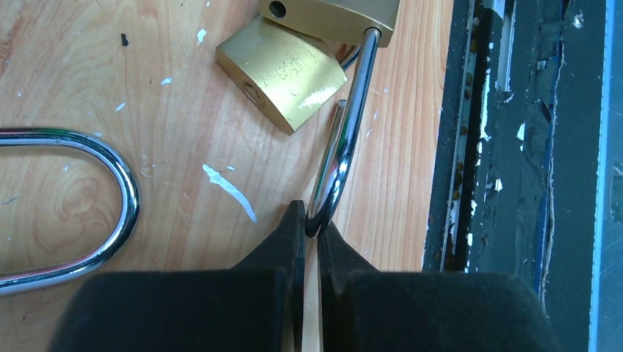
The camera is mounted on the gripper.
The camera depth at the spot at [584, 126] is 23.5 cm.
In this image, the depth of the spot at [399, 141] is roughly 17.6 cm.
In camera coordinates, the spot at [606, 303] has a depth of 23.0 cm.
The vector from the spot at [264, 231] to the spot at [399, 141] has a length of 8.8 cm.
